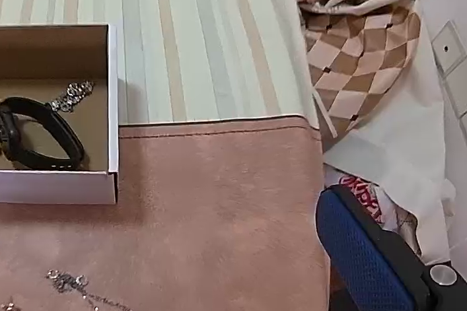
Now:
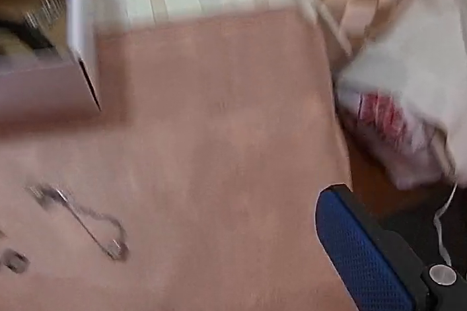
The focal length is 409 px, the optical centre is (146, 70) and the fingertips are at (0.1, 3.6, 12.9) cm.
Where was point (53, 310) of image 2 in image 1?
out of view
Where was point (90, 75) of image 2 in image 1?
[117, 183]
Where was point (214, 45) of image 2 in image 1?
[227, 153]
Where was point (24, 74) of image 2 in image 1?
[51, 175]
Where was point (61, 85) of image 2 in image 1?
[86, 188]
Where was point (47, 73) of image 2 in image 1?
[75, 177]
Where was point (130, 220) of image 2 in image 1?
[139, 309]
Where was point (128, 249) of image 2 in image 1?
out of view
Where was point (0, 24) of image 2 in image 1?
[26, 107]
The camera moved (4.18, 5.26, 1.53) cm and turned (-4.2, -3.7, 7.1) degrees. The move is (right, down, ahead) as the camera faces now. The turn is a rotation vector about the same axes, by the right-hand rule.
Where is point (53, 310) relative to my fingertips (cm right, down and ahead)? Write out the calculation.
Match in image 1: out of view, so can't triangulate
Estimated depth ≈ 21.8 cm
Right of the camera ≈ -5.8 cm
Down from the camera ≈ 15.0 cm
Offset = (right, down, depth) - fingertips = (-5.8, 15.0, 21.8) - (0.1, 3.6, 12.9) = (-5.9, 11.4, 8.9) cm
Is that point where the fingertips would close? no
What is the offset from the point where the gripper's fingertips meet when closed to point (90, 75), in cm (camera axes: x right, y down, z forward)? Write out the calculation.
Match in image 1: (117, 183)
Lens distortion: small
Without the rotation = (117, 183) rotated by (4.2, 3.7, -7.1) degrees = (156, 152)
Shift in y = 152 - 75 = 77 px
Pixels from centre = 152 - 70 = 82 px
Depth = (focal length · move down - pixels from centre · move ahead) / shift = (409 · 5.26 - 82 · 1.53) / 77 = (2151.34 - 125.46) / 77 = 2025.88 / 77 = 26.3 cm
Right of the camera = (x - centre x) · depth / focal length = (90 - 146) · 26.3 / 409 = -3.6 cm
Down from the camera = (y - centre y) · depth / focal length = (75 - 70) · 26.3 / 409 = 0.3 cm
Offset = (right, down, depth) - fingertips = (-3.6, 0.3, 26.3) - (0.1, 3.6, 12.9) = (-3.7, -3.3, 13.4) cm
Is that point where the fingertips would close? no
